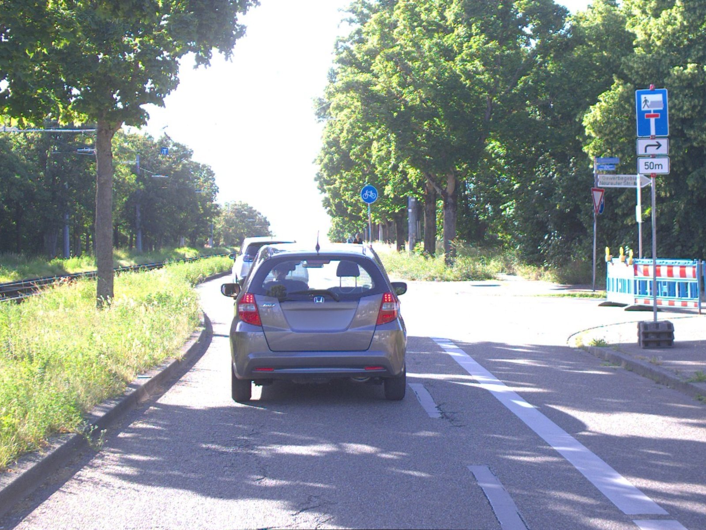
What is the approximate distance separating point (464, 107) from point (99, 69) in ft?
85.9

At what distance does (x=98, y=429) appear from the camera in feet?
36.0

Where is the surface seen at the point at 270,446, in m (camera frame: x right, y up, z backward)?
(-0.62, -1.36, -11.42)

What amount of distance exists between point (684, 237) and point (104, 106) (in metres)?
21.9

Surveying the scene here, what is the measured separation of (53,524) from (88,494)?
91 centimetres

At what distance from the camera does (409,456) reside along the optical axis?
11.0 m

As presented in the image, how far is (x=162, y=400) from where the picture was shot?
14886 mm

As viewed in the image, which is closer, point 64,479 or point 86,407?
point 64,479

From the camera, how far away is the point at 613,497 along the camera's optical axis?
9.37 metres

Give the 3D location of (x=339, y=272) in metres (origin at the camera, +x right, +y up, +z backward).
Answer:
(-0.12, -0.07, -13.44)

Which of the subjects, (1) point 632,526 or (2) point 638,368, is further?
(2) point 638,368

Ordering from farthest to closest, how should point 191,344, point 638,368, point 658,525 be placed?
point 191,344 → point 638,368 → point 658,525

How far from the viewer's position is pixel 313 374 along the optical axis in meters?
13.3

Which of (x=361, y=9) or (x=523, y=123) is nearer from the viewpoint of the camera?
(x=523, y=123)

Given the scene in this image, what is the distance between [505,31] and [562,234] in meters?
9.33

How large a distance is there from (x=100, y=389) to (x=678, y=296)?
24.2m

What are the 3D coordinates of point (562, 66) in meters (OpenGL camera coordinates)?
(8.16, 7.70, -58.96)

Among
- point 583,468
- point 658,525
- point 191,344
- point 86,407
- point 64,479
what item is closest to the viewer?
point 658,525

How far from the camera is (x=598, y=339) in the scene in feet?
79.9

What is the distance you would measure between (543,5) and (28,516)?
40.9 metres

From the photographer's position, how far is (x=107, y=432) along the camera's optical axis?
36.1 ft

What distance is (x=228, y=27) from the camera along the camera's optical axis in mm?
27386

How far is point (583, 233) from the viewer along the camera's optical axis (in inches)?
1986
